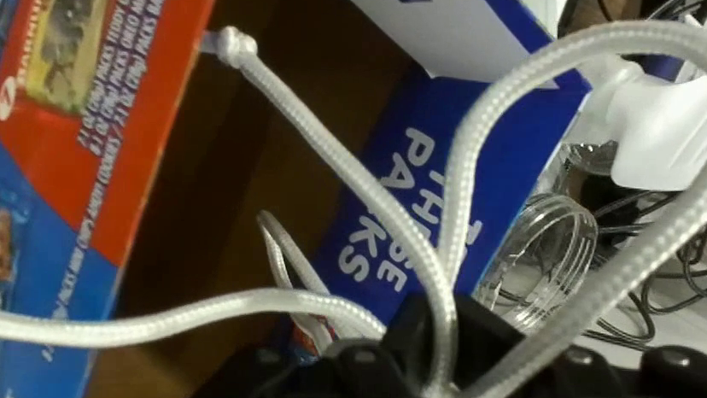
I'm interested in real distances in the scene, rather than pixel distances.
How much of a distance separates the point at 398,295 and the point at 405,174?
0.06m

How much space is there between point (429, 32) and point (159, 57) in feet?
0.41

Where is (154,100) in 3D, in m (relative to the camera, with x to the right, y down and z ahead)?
(-0.047, -0.023, 0.149)

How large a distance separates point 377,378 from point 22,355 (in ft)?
0.40

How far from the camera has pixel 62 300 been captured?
0.17 metres

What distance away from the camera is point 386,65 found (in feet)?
1.02

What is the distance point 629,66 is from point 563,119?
10.5 cm

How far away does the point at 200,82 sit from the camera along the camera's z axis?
1.269 ft

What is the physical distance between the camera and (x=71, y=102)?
0.17 meters

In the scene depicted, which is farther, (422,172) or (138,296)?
(138,296)

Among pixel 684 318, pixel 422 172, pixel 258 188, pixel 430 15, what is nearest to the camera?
pixel 430 15

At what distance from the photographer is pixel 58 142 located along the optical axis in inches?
6.94

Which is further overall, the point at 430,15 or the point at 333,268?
the point at 333,268

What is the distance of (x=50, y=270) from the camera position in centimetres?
17.3

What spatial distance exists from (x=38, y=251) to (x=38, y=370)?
34 millimetres

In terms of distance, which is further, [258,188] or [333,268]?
[258,188]

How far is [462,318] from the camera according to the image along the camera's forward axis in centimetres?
15.5

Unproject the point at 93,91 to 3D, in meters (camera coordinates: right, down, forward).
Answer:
(-0.069, -0.028, 0.166)

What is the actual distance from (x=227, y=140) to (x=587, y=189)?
1.663ft

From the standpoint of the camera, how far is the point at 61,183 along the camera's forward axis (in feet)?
0.57

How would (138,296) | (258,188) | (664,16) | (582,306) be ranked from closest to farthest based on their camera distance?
1. (582,306)
2. (258,188)
3. (138,296)
4. (664,16)

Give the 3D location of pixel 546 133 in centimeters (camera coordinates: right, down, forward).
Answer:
(7.5, -2.5, 24.9)

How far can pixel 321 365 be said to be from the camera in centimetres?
12.3
